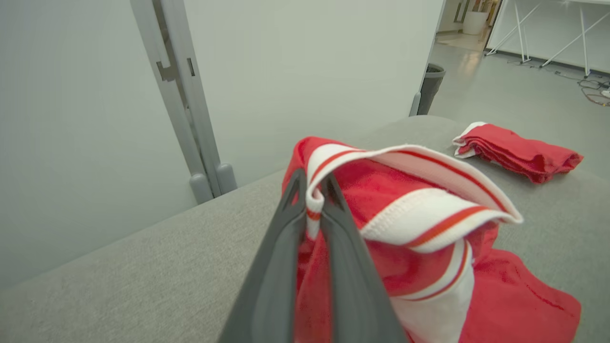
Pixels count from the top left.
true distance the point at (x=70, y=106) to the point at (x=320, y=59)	54.2 centimetres
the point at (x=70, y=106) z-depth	37.0 centimetres
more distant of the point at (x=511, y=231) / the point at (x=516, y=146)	the point at (x=516, y=146)
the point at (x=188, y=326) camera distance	19.1 centimetres
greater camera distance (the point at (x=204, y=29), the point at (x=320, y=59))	the point at (x=320, y=59)
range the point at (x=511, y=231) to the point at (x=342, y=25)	59.2 centimetres
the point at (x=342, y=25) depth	61.8 centimetres
